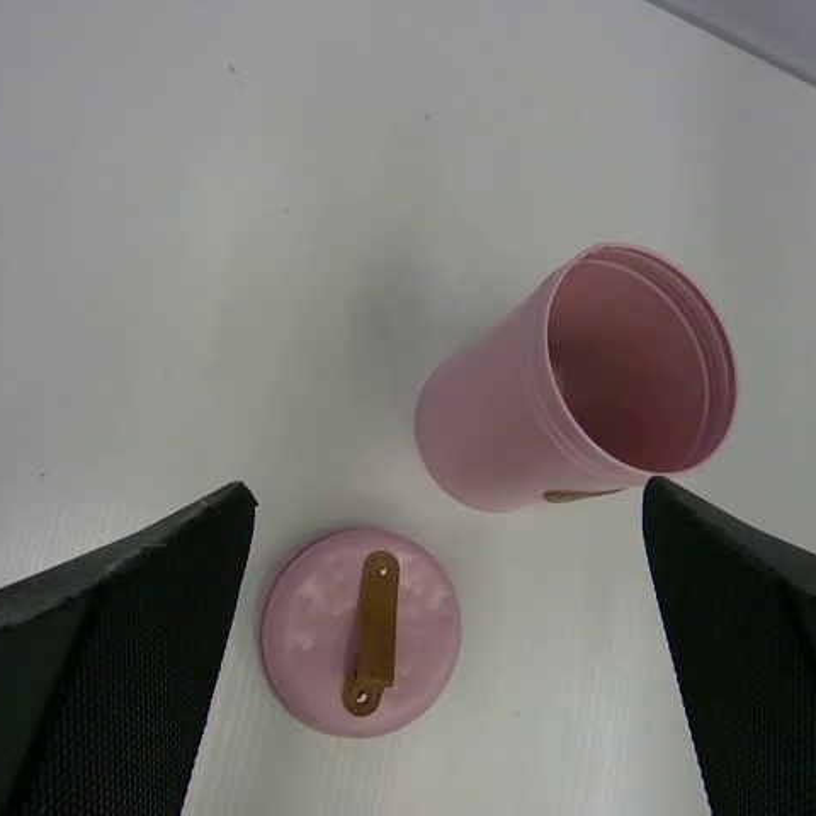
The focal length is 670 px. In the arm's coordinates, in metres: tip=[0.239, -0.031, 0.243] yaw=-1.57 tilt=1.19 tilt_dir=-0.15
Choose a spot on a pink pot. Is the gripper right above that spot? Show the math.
Pink pot: at (599, 390)
Spot straight below the gripper: (293, 558)
Offset right in the image ≈ 0.164 m
Offset up in the image ≈ 0.097 m
Image right, in the arm's axes = (cos(yaw), sin(yaw)) = (cos(-1.57), sin(-1.57)) = (0.001, -1.000)
Image up, in the arm's axes = (-sin(yaw), cos(yaw)) = (1.000, 0.001)
Move = offset right × image right + offset up × image up = 0.164 × (0.001, -1.000) + 0.097 × (1.000, 0.001) = (0.097, -0.164) m
Target = tip + move = (0.239, -0.031) + (0.097, -0.164) = (0.336, -0.195) m
Length of the move = √(0.097² + (-0.164)²) = 0.191 m
Lined up (within 0.02 m)? 0.191 ≥ 0.02, so no
